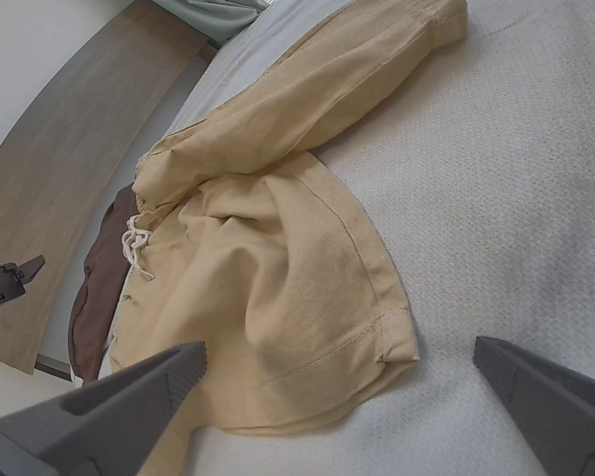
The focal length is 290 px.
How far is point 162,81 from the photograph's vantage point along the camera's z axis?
1049mm

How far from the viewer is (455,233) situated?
97 mm

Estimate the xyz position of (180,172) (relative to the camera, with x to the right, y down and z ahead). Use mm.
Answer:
(-125, -66, 292)

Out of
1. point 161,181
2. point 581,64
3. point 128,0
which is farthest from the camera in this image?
point 128,0

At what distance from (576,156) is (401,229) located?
7.3 cm

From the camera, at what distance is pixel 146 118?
1010 millimetres

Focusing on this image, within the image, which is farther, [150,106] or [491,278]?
[150,106]

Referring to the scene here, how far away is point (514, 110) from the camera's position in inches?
3.60

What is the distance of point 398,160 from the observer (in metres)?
0.131

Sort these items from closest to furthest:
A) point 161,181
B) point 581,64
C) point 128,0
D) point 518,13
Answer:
point 581,64 → point 518,13 → point 161,181 → point 128,0

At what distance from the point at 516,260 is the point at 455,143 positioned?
0.059 m

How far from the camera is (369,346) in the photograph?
0.104m

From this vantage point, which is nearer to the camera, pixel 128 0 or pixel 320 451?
pixel 320 451

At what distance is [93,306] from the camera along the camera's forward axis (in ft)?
1.523

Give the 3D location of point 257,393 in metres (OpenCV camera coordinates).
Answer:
(-0.020, 0.073, 0.130)

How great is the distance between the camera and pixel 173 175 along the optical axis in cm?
29.9

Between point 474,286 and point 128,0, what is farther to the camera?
point 128,0

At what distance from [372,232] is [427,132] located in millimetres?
57

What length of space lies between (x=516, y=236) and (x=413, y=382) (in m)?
0.060

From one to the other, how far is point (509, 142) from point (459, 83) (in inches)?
2.03

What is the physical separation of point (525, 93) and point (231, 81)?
600 millimetres

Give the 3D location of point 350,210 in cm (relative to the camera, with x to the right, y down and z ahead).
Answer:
(2.5, -1.3, 13.7)

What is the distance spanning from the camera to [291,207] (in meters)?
0.161
